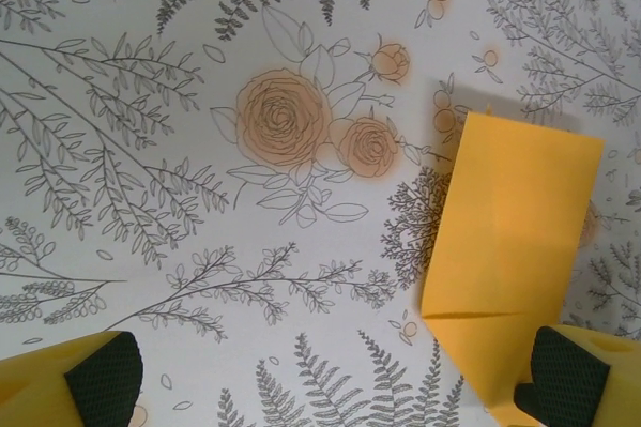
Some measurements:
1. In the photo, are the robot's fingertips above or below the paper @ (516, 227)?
below
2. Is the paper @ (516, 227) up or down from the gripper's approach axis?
down
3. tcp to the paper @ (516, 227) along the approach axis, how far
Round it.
around 11 cm
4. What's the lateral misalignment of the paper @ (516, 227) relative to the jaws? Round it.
9 cm right
